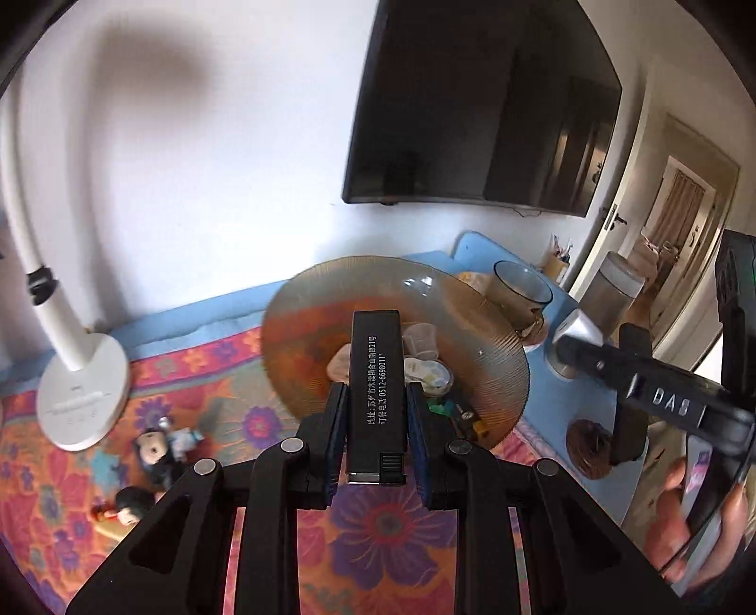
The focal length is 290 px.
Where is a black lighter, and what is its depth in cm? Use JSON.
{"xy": [377, 374], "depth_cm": 12.0}
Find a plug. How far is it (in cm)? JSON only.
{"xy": [578, 327], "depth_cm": 15.2}
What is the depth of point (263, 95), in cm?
24.3
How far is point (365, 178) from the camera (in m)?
0.288
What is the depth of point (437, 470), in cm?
7.2
